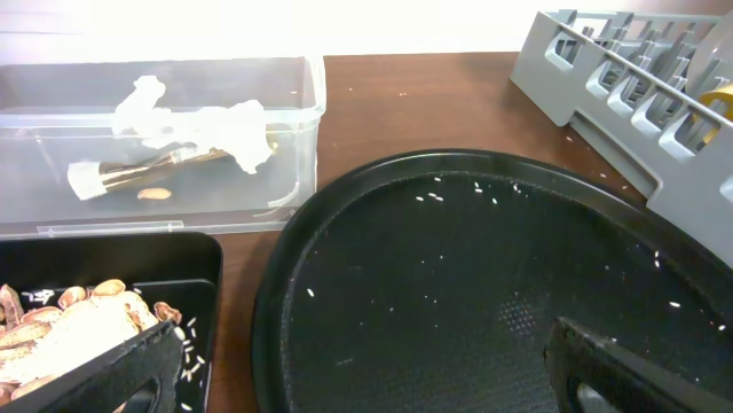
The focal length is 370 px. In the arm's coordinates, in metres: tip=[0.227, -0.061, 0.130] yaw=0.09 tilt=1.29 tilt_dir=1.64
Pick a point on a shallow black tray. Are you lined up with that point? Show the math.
Shallow black tray: pixel (166, 264)
Where the gripper would land, going straight down: below the image
Gap right in the image ~ -0.128 m
Gap up in the image ~ 0.115 m
Image right, in the arm's axes = (cos(yaw), sin(yaw)) = (cos(0.09), sin(0.09)) = (0.996, 0.090)
Image up, in the arm's axes = (-sin(yaw), cos(yaw)) = (-0.090, 0.996)
Move = gap right * image right + gap up * image up = -0.128 * (0.996, 0.090) + 0.115 * (-0.090, 0.996) = (-0.138, 0.103) m
New position = tip + move = (0.227, -0.061) + (-0.138, 0.103) = (0.089, 0.042) m
Distance to move = sqrt((-0.138)**2 + 0.103**2) = 0.172 m
Lined up (within 0.02 m)? 0.172 >= 0.02, so no
